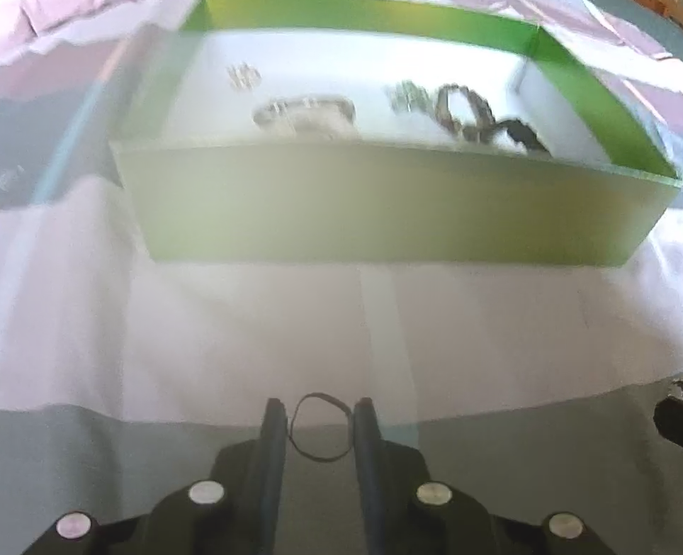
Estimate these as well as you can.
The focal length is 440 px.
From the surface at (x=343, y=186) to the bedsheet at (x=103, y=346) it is 12.3 cm.
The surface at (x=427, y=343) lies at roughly 19.0 cm from the camera.
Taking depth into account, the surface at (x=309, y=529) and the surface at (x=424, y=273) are 13.0 cm apart.
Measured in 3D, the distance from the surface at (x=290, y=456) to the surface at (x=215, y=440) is 3.0 cm.
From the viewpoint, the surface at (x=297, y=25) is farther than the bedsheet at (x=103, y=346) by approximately 12.6 cm.
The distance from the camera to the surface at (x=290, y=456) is 15.5 cm.
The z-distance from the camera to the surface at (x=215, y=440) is 15.5 cm.
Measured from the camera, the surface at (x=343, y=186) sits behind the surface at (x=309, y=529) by 3.4 cm.
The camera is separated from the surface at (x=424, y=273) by 21.3 cm.
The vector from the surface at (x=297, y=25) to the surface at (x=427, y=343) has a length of 25.5 cm.
